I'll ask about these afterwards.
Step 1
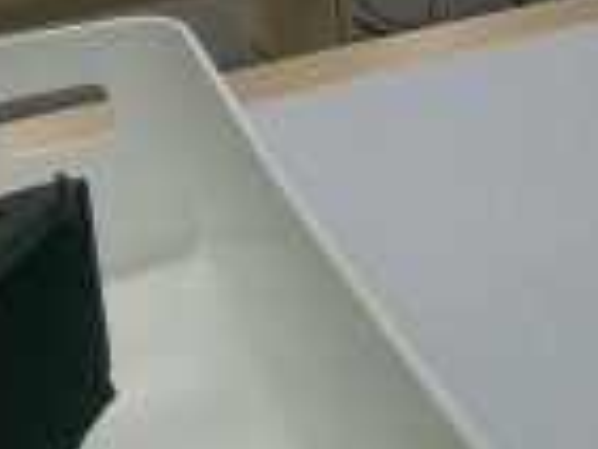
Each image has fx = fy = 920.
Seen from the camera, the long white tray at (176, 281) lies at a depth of 36.0 cm.
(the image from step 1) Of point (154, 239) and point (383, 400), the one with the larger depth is point (154, 239).
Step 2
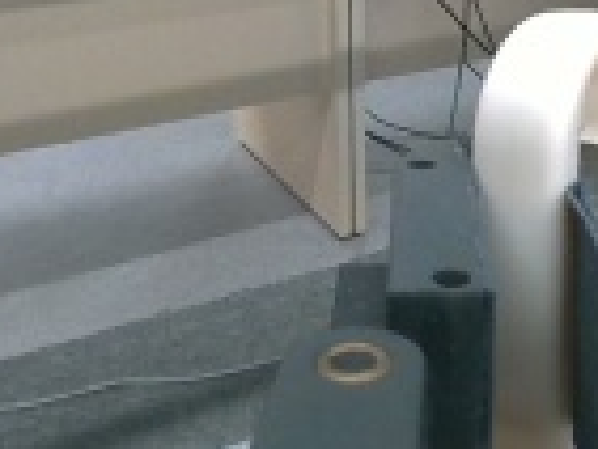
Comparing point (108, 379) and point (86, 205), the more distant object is point (86, 205).
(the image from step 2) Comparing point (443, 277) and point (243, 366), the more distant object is point (243, 366).
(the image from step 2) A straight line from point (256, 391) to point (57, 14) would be 69.7 cm long.
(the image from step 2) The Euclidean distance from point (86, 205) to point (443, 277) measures 212.7 cm.
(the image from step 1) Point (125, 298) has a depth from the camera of 35.6 cm.
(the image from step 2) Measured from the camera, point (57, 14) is 155.7 cm away.
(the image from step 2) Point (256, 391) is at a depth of 155.2 cm.
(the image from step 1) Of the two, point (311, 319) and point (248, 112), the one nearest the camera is point (311, 319).
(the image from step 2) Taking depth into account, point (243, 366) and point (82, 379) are 26.1 cm apart.
